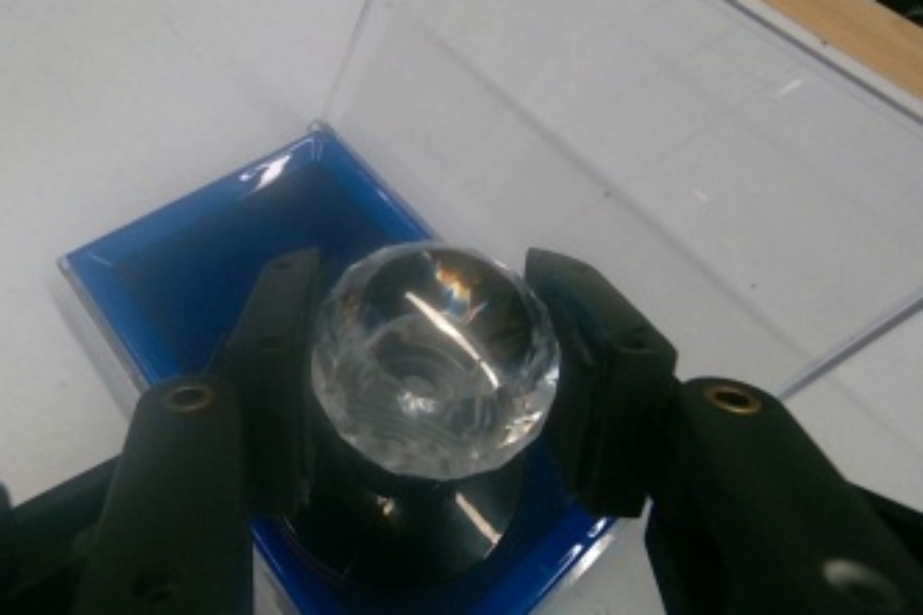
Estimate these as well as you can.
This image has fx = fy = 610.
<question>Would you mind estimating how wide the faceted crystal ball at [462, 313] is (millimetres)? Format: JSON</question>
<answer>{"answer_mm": 34}</answer>
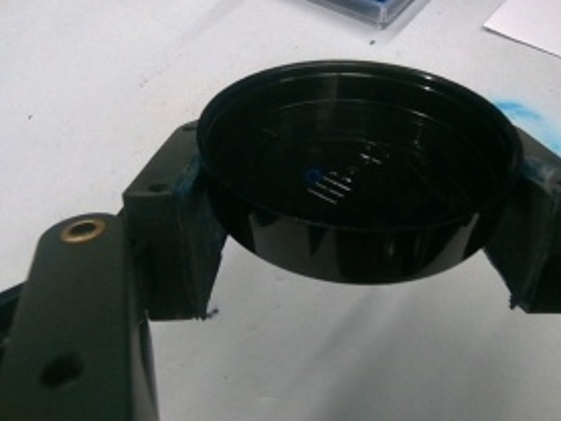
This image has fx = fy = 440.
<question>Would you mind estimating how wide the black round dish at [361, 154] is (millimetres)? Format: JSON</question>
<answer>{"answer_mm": 61}</answer>
